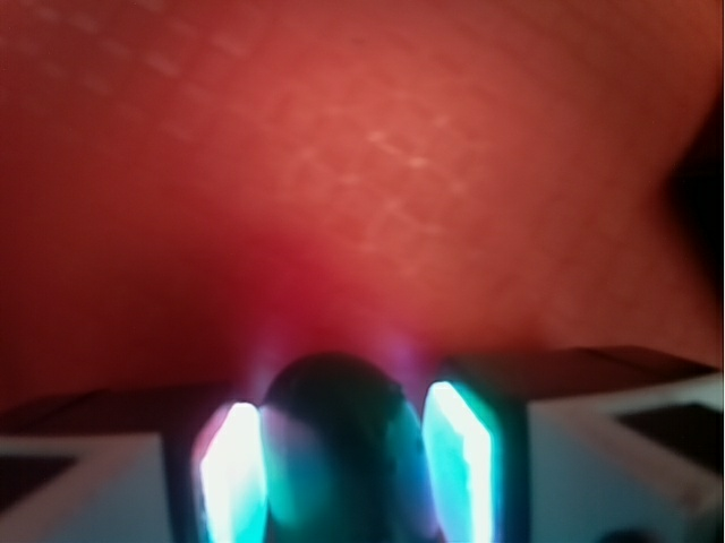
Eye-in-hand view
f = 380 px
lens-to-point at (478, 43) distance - 0.060 meters.
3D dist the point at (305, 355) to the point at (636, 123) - 0.074 meters.
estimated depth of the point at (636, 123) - 0.065 meters.
